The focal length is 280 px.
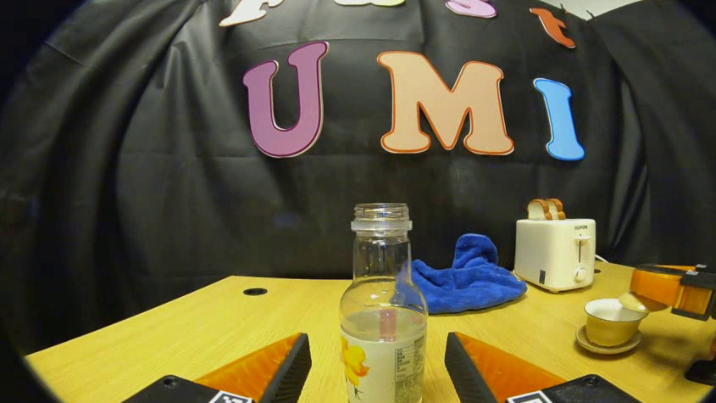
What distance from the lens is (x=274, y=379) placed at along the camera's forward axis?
0.288 ft

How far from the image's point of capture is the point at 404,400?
5.30 inches

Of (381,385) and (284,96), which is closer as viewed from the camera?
(381,385)

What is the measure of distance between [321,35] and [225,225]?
2.105 feet

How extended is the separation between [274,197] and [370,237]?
0.518 meters

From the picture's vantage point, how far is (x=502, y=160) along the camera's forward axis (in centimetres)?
60.2

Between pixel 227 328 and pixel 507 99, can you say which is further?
pixel 507 99

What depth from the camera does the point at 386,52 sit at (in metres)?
0.614

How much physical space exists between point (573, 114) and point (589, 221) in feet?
1.500

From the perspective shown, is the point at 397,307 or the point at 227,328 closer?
the point at 397,307

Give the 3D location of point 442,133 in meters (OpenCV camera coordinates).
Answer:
(0.195, -0.184, 0.597)

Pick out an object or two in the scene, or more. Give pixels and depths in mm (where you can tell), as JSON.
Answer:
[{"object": "table", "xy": [177, 334], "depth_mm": 280}, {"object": "bottle", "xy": [383, 334], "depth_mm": 137}, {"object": "cup", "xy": [609, 322]}]

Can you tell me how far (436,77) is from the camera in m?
0.601

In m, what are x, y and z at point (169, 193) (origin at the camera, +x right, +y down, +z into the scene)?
(-0.528, -0.039, 0.627)

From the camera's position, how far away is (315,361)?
25.2 centimetres

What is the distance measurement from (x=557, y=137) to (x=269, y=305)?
0.853 metres

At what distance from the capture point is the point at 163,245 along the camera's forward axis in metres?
0.619

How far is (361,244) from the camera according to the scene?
0.531ft
